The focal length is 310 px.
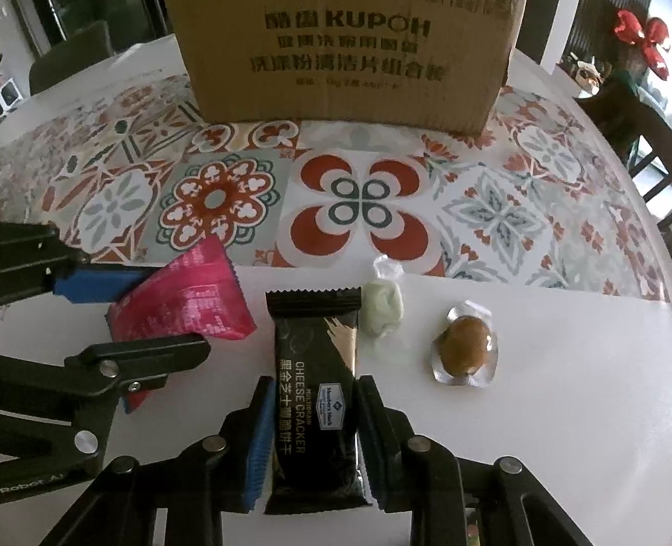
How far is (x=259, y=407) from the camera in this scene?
0.090 metres

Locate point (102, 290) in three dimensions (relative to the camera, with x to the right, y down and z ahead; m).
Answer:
(-0.103, 0.005, 0.111)

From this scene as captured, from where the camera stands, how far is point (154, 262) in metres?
0.162

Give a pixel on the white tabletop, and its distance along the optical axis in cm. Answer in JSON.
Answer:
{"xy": [539, 433], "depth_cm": 11.6}

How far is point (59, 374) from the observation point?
0.200ft

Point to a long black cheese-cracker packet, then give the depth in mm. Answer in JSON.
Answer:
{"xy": [314, 398], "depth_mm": 107}

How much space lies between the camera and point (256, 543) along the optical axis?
0.092 meters

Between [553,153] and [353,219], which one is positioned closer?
[353,219]

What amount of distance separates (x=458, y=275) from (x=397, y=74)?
5.58 inches

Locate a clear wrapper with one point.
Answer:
(381, 306)

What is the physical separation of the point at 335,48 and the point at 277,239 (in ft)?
0.440

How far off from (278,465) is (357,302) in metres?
0.071

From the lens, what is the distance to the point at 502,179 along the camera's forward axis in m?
0.200

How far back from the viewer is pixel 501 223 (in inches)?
7.03

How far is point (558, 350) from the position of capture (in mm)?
137

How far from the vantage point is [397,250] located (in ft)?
0.543

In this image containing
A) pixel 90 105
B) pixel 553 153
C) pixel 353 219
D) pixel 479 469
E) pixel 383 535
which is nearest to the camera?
pixel 479 469

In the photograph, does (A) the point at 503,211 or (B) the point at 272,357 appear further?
(A) the point at 503,211

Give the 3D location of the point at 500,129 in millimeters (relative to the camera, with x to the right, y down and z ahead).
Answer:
(151, -134, 236)

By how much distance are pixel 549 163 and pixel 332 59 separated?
0.199 m
